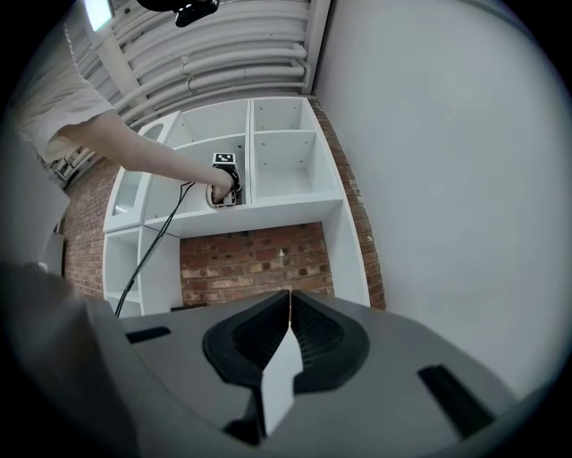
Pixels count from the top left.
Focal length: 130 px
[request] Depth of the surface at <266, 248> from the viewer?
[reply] about 64.1 cm
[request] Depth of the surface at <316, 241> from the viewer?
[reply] about 66.9 cm
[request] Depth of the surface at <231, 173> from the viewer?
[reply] about 37.7 cm
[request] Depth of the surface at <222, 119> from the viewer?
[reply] about 59.4 cm
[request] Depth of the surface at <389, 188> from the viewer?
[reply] about 55.9 cm
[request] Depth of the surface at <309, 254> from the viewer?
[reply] about 64.8 cm
